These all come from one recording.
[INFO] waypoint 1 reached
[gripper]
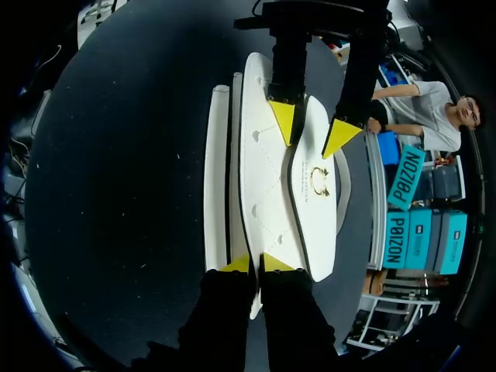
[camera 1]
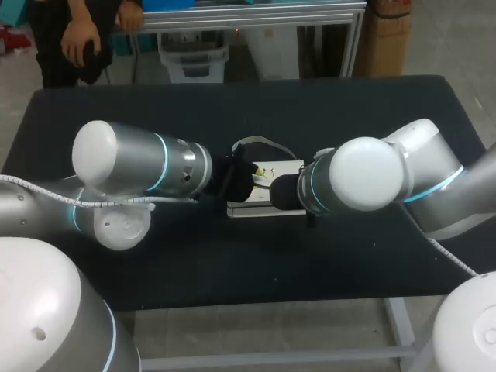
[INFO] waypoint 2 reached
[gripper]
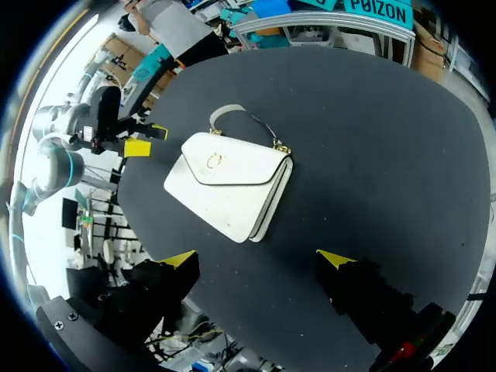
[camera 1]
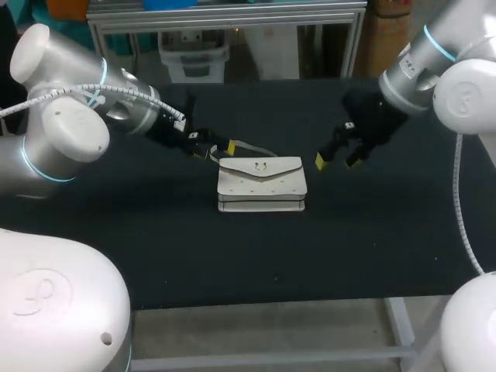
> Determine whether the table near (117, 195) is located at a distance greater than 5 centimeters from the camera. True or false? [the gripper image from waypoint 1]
True
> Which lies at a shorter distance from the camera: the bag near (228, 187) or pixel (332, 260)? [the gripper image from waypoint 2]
That would be pixel (332, 260).
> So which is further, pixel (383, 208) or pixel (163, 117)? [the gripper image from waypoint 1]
Pixel (383, 208) is deeper.
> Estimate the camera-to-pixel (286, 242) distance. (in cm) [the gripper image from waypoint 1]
The camera is 12.4 centimeters from pixel (286, 242).
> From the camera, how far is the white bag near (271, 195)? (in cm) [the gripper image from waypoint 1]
Close to 11.6 centimeters.
